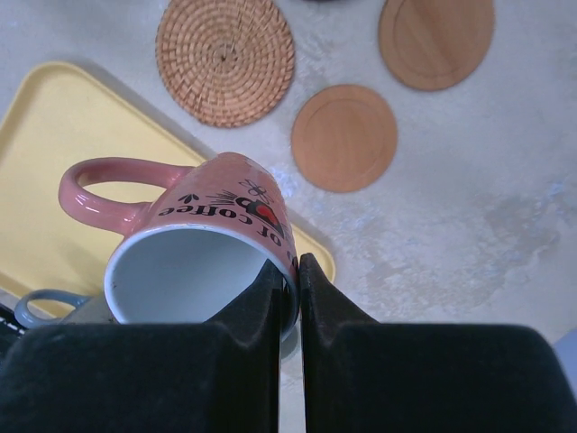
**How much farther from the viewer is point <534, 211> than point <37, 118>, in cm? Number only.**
4.6

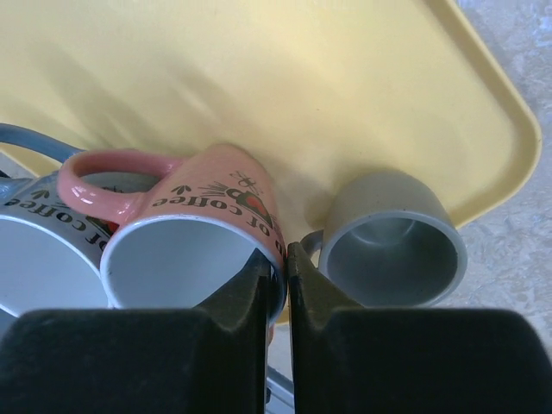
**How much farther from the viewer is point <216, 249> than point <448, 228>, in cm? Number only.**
2.6

